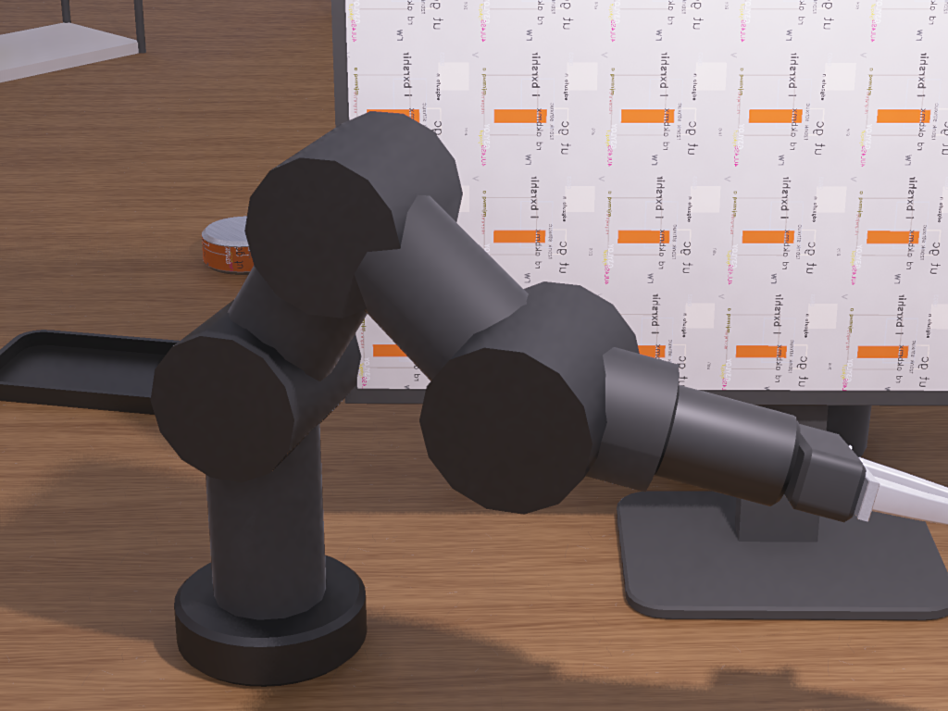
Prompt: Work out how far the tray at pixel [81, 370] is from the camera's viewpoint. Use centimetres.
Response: The depth is 160 centimeters.

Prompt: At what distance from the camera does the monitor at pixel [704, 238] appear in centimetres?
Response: 120 centimeters from the camera.

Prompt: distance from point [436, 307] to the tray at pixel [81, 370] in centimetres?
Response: Best guess: 69 centimeters.

